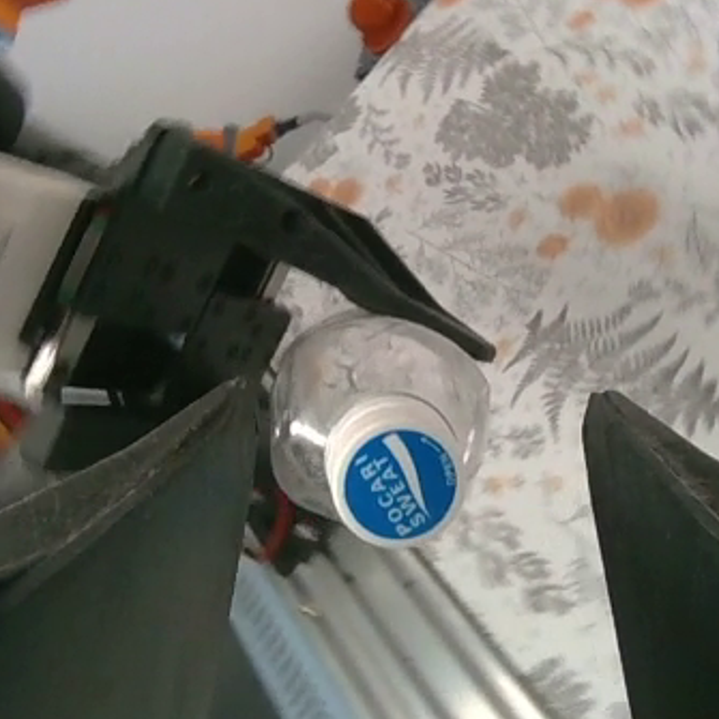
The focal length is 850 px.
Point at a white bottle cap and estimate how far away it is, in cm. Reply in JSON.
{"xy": [393, 460], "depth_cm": 17.9}
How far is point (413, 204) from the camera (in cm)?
70.1
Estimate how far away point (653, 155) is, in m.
0.584
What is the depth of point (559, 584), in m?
0.471
